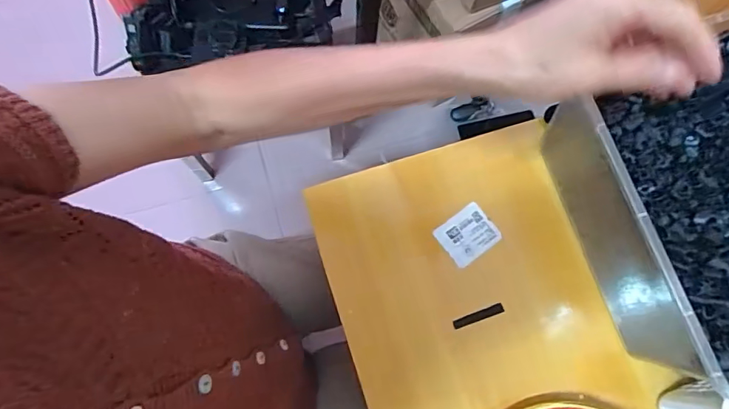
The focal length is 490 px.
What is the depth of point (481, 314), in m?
0.49
